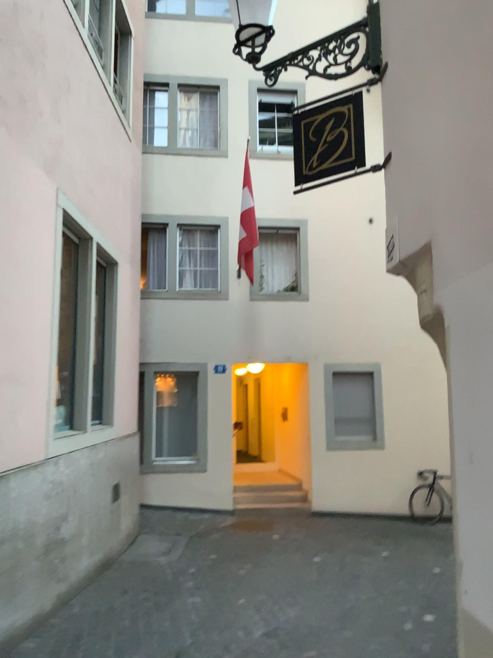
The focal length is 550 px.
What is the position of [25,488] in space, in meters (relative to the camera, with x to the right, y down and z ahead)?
(-1.63, 1.23, 4.04)

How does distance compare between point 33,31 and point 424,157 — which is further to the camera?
point 33,31

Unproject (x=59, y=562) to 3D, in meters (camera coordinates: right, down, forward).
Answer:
(-1.54, 1.99, 4.51)

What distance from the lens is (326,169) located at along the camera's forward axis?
3.45m

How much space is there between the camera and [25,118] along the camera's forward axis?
411 centimetres

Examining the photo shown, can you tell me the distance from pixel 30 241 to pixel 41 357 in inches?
34.8

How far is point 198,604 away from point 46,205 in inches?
138

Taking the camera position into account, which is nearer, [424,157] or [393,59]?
[424,157]

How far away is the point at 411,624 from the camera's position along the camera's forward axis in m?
4.26

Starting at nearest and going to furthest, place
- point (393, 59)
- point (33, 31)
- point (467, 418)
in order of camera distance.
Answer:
point (467, 418), point (393, 59), point (33, 31)

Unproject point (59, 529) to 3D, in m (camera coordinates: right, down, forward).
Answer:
(-1.56, 1.74, 4.57)

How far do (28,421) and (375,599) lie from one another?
10.9 ft

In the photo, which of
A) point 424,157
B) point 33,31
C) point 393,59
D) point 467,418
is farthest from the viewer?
point 33,31

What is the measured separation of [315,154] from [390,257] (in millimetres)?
966

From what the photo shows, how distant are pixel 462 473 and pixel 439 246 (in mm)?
939

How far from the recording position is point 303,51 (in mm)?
3729

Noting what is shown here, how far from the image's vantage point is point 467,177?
81.7 inches

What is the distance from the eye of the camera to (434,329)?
8.25 feet

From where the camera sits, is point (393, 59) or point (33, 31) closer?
point (393, 59)

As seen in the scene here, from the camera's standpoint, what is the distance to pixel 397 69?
2.90 metres

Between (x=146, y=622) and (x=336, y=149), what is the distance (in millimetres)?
3676

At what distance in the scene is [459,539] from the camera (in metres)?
2.12

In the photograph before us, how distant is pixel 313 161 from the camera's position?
11.5ft
